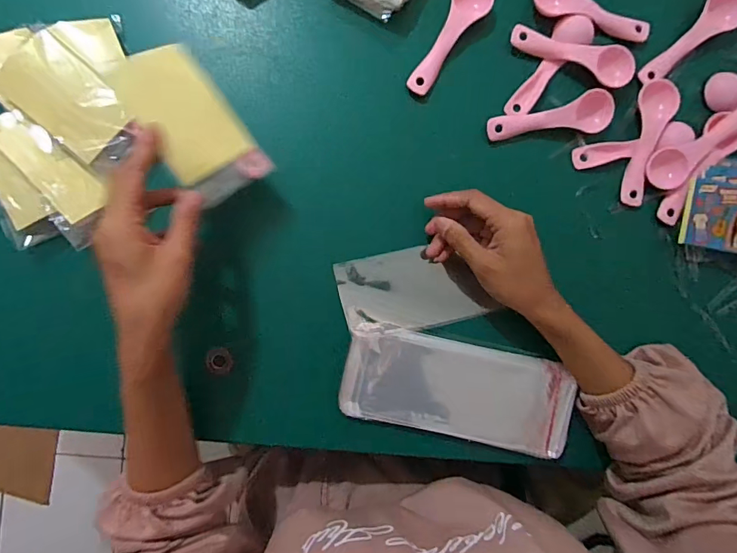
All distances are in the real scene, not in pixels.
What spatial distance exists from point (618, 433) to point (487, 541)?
13.2 cm

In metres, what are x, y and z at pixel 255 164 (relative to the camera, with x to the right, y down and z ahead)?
(-0.089, -0.088, 0.338)

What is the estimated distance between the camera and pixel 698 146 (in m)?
0.385

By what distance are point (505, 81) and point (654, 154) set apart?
0.150 m

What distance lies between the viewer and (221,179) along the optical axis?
323mm

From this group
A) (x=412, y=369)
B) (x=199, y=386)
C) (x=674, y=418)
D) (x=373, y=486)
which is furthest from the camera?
(x=412, y=369)

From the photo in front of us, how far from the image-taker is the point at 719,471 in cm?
31.3

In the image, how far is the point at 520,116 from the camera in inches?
15.29

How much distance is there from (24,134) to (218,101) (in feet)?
0.538

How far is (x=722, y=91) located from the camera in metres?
0.387

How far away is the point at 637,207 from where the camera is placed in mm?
391

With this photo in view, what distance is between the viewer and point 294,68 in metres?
0.385

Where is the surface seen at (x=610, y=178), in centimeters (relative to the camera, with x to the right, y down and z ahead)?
(22.4, -9.0, 39.5)

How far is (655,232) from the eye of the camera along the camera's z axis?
0.391m

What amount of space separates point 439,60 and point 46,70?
0.322 metres

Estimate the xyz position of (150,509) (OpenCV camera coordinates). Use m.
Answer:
(-0.161, 0.172, 0.316)

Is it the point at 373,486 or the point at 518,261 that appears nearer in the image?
the point at 518,261

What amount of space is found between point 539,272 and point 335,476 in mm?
291

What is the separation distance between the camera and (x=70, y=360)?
39.5 cm

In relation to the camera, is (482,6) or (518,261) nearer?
(518,261)

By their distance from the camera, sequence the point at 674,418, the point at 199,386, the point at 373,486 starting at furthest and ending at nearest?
the point at 373,486 → the point at 199,386 → the point at 674,418

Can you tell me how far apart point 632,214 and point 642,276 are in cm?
5.9

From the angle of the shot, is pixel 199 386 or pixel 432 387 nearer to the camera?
pixel 199 386
